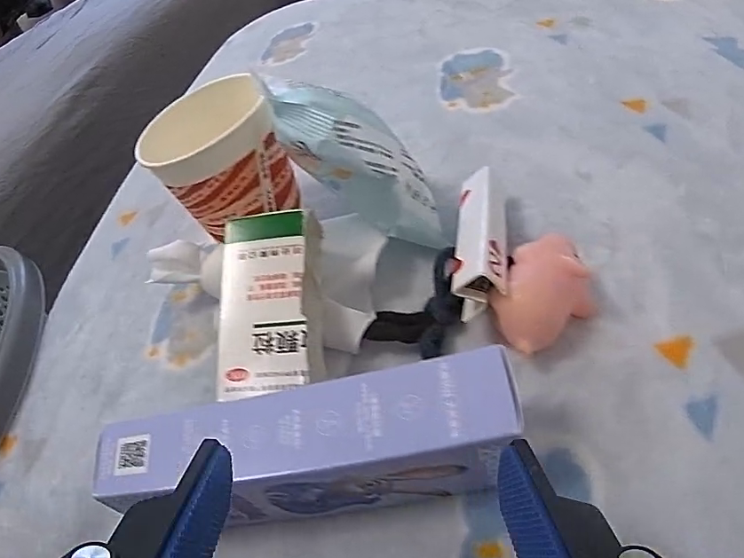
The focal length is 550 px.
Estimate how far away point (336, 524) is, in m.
0.192
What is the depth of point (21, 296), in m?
0.310
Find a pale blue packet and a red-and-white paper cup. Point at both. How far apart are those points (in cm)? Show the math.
Pale blue packet: pixel (339, 141), depth ≈ 20.5 cm
Red-and-white paper cup: pixel (210, 145), depth ≈ 22.0 cm
Difference across the image ≈ 5.7 cm
Depth difference = 22.0 - 20.5 = 1.5 cm
Total distance = sqrt(difference across the image^2 + depth difference^2) = sqrt(5.7^2 + 1.5^2) = 5.9 cm
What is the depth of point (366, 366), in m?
0.229
